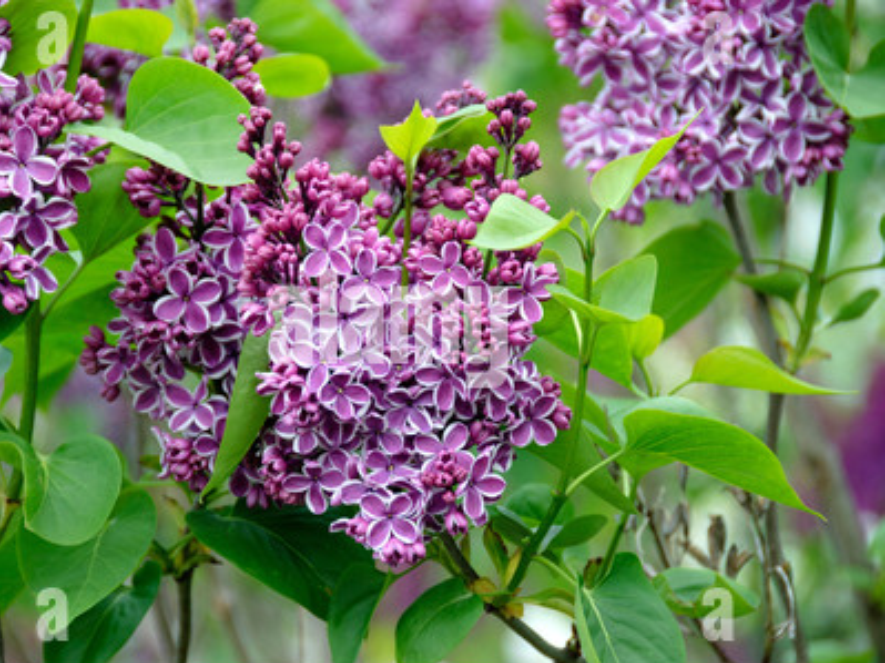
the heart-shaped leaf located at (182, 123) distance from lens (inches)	24
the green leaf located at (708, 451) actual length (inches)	3
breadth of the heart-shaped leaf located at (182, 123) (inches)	2
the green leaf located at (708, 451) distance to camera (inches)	23
